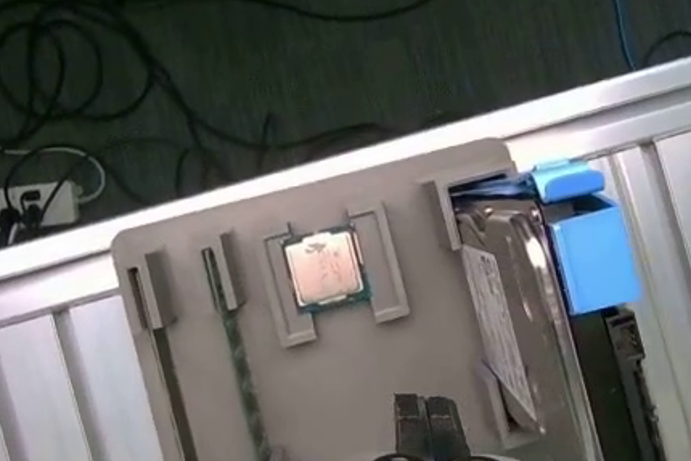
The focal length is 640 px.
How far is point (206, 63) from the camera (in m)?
1.132
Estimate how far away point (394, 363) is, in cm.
31.9
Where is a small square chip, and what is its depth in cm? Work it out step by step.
Pixel: (323, 261)
Endpoints: (317, 234), (333, 304)
Apparent size = √((333 − 317)² + (304 − 234)²) = 72 px
Real size ≈ 3.5 cm
Depth = focal length × real size / apparent size = 640 × 3.5 / 72 = 31.1 cm
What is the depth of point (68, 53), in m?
1.129
